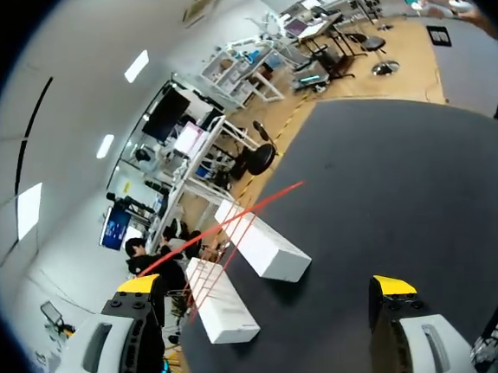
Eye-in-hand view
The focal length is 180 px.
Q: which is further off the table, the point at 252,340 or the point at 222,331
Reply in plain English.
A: The one that's higher is the point at 222,331.
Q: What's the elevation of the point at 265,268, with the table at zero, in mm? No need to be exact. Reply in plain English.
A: Relative to the table, the height of the point at 265,268 is 109 millimetres.
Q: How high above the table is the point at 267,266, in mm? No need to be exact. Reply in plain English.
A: Relative to the table, the height of the point at 267,266 is 108 millimetres.
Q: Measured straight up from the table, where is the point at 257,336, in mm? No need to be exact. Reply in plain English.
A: Measured up from the table, the point at 257,336 is at 0 millimetres.
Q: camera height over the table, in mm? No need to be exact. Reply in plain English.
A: The camera is 338 millimetres above the table.
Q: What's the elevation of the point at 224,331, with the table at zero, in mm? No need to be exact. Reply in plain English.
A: Relative to the table, the height of the point at 224,331 is 102 millimetres.
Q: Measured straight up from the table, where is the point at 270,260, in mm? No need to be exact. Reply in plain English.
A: The point at 270,260 is 110 millimetres above the table.
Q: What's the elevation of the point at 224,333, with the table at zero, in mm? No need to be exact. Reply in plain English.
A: Relative to the table, the height of the point at 224,333 is 99 millimetres.
